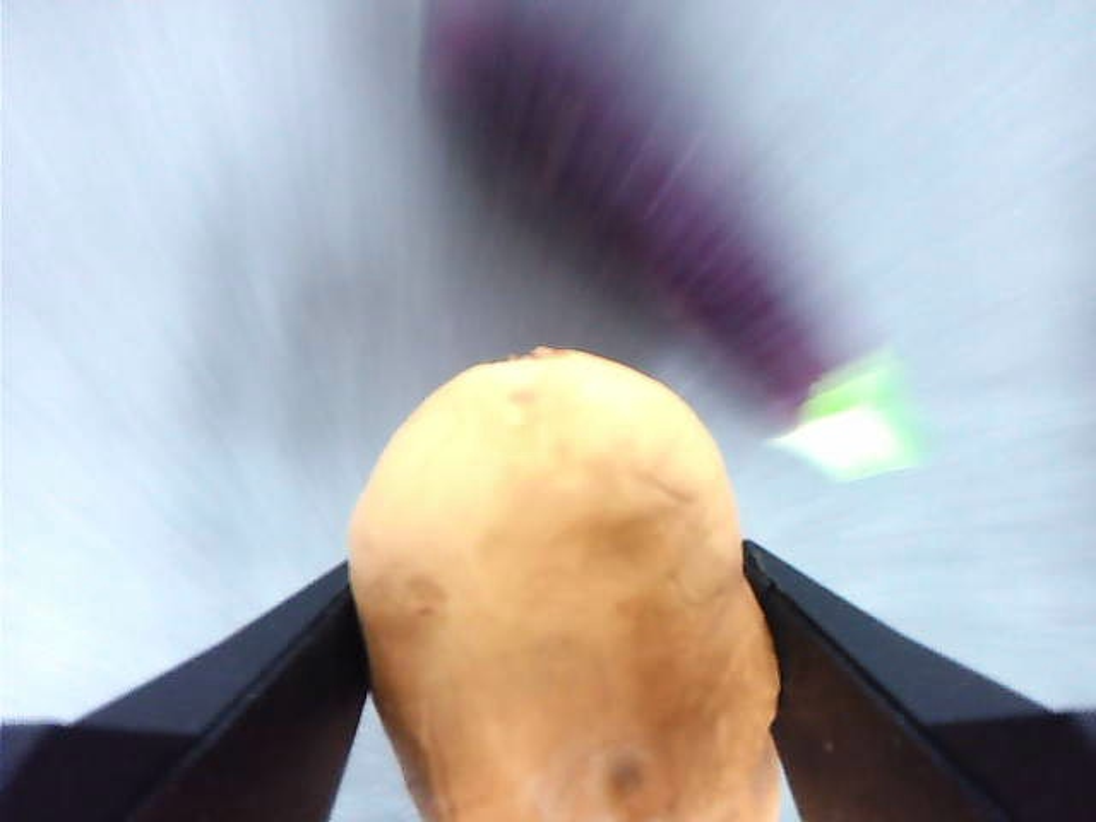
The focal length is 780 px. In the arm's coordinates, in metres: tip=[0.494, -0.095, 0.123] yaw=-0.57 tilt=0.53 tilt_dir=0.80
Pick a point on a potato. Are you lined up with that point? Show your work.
Potato: at (559, 583)
Going straight down, the gripper lands at: (560, 569)
Offset right in the picture ≈ -0.006 m
Offset up in the picture ≈ 0.000 m
Picture right, in the arm's axes = (cos(yaw), sin(yaw)) = (cos(-0.57), sin(-0.57)) = (0.842, -0.540)
Picture up, in the arm's axes = (-sin(yaw), cos(yaw)) = (0.540, 0.842)
Move = offset right · picture right + offset up · picture up = -0.006 · (0.842, -0.540) + 0.000 · (0.540, 0.842) = (-0.005, 0.003) m
New position = tip + move = (0.494, -0.095) + (-0.005, 0.003) = (0.489, -0.092) m
Length of the move = √((-0.005)² + 0.003²) = 0.006 m
Lined up (within 0.02 m)? 0.006 < 0.02, so yes
